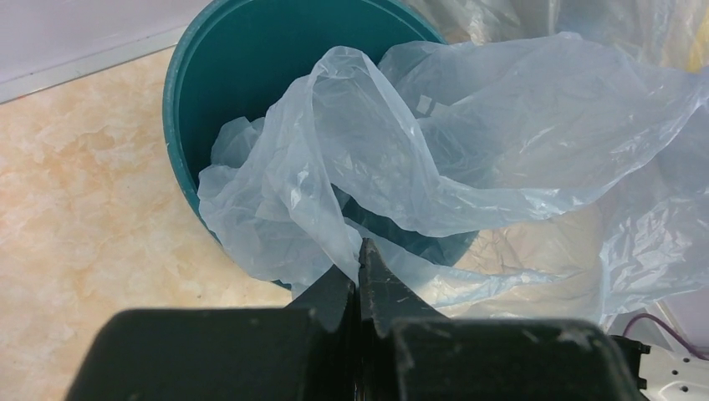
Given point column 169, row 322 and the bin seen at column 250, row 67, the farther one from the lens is the bin seen at column 250, row 67.
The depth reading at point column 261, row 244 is 168 mm.
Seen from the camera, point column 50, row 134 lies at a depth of 413 mm.
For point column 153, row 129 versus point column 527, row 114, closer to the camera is point column 527, row 114.
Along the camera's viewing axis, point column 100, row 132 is 433 mm out.
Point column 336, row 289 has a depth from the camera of 90 mm.
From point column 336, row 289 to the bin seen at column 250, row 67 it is 265 mm.
